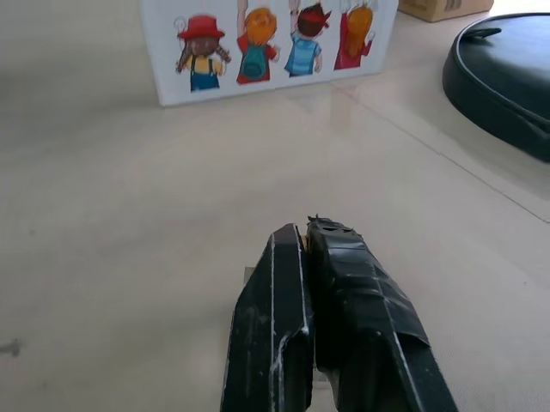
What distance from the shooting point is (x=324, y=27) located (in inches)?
8.76

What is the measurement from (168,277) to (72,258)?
0.142 feet

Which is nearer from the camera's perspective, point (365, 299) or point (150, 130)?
point (365, 299)

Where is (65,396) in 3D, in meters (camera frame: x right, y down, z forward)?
(-0.062, 0.057, 0.101)

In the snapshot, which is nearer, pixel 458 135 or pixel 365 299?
pixel 365 299

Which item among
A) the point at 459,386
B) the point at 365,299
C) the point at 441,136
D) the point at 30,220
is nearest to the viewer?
the point at 365,299

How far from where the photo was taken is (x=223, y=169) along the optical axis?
18.4 centimetres

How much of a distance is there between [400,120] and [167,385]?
202mm

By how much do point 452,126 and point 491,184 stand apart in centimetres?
5.7

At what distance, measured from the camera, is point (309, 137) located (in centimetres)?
20.7

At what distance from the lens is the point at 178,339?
11.5 centimetres

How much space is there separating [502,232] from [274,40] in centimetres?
16.9

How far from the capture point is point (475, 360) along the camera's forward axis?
4.44 inches

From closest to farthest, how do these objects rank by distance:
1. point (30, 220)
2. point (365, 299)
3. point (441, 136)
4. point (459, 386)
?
point (365, 299), point (459, 386), point (30, 220), point (441, 136)

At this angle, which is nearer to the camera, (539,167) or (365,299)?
(365,299)

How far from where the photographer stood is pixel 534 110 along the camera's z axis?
19.9 centimetres

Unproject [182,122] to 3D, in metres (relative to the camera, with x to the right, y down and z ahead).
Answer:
(-0.056, -0.054, 0.217)

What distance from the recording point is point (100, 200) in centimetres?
16.5

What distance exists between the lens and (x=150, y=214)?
0.523 feet

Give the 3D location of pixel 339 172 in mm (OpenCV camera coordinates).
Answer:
(37, -18, 183)

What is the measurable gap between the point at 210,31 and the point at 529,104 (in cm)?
19.7

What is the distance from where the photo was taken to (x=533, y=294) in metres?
0.130

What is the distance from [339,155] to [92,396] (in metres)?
0.158
